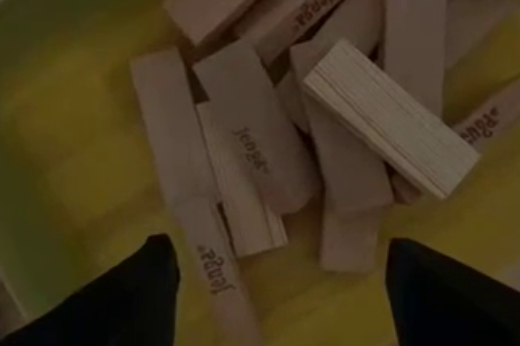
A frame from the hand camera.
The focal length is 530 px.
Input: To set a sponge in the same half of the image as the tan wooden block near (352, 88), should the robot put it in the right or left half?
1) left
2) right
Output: 2) right
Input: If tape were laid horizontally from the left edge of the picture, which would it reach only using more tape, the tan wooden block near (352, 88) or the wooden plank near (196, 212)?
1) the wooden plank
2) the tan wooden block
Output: 2) the tan wooden block
